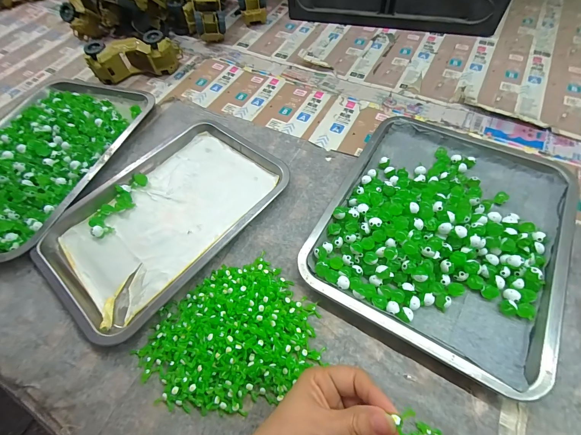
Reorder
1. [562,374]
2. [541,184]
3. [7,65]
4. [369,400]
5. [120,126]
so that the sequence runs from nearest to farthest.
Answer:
[369,400] → [562,374] → [541,184] → [120,126] → [7,65]

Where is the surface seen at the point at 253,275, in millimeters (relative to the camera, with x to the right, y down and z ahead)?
(-44, 69, 334)

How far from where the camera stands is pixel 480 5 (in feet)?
1.721

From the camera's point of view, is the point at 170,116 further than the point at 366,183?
Yes

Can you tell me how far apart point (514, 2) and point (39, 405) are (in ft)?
3.395

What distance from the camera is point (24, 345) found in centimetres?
31.1

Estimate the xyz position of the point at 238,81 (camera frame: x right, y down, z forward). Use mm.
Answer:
(-102, -265, 543)

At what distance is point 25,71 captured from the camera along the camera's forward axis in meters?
0.599

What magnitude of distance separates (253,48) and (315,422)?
2.137ft

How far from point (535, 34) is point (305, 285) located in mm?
674

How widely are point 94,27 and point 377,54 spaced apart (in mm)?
636

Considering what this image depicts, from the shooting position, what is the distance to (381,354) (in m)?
0.290

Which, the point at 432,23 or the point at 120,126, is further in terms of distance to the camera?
the point at 432,23

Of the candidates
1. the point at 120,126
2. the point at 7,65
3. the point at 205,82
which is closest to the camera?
the point at 120,126

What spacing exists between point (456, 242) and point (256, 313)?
0.791ft

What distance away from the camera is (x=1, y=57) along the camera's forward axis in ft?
2.098

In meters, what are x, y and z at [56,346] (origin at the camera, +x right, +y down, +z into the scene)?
(-0.263, 0.145, 0.312)

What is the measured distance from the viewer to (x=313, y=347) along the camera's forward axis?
0.295 meters

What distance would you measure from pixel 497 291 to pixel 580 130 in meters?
0.330

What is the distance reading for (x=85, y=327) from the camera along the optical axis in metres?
0.314

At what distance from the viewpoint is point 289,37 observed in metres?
0.606

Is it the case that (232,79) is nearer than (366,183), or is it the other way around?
(366,183)

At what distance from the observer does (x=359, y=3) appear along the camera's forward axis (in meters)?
0.629
